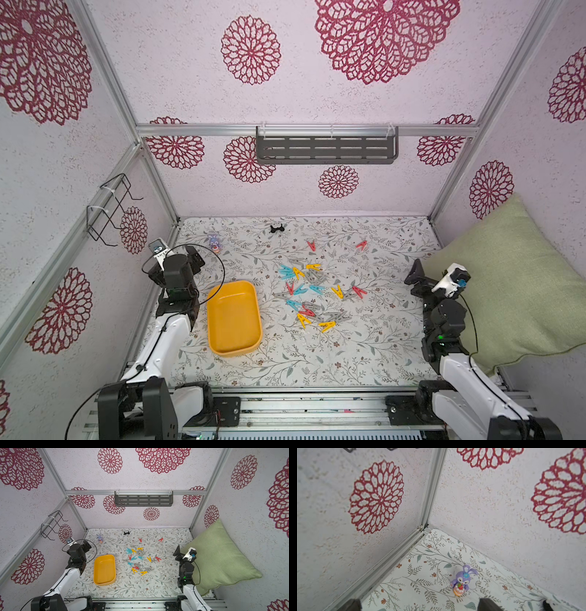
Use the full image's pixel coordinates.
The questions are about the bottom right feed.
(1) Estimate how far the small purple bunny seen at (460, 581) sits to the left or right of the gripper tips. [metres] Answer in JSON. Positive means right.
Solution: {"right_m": 0.10}
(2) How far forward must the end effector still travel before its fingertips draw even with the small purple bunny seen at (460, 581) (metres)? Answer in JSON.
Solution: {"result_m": 0.18}
